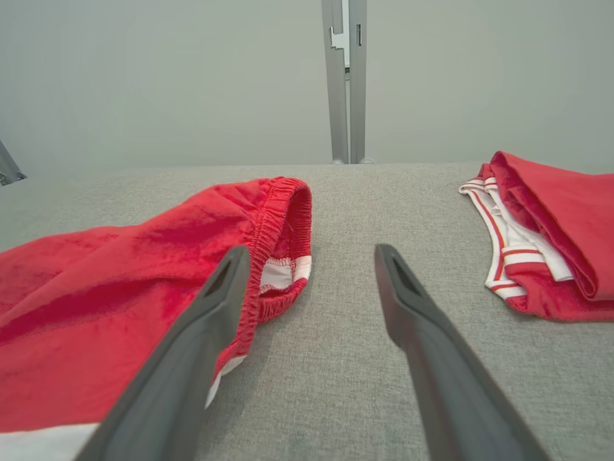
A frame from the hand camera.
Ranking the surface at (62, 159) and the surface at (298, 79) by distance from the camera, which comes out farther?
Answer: The surface at (62, 159).
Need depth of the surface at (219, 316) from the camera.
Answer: Around 3.2 inches.
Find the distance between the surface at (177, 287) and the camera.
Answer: Around 7.0 inches.
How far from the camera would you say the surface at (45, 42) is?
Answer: Around 26.2 inches.
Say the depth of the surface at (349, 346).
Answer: Around 7.8 inches.
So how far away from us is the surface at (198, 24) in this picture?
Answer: Around 23.7 inches.
